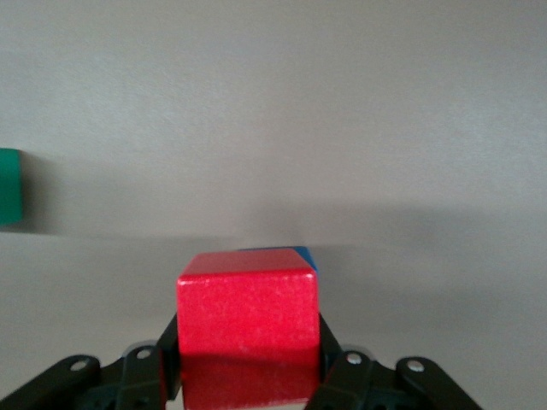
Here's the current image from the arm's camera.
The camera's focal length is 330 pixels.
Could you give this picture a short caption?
Robot gripper at work with blocks
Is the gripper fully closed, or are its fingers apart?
Its fingers are apart, with a block between them.
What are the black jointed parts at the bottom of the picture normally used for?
Gripping and holding objects
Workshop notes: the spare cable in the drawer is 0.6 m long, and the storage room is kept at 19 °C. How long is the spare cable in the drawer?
The spare cable is 0.6 m long.
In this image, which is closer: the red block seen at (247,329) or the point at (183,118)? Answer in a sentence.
The closer one is the red block seen at (247,329).
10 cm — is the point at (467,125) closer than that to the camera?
No.
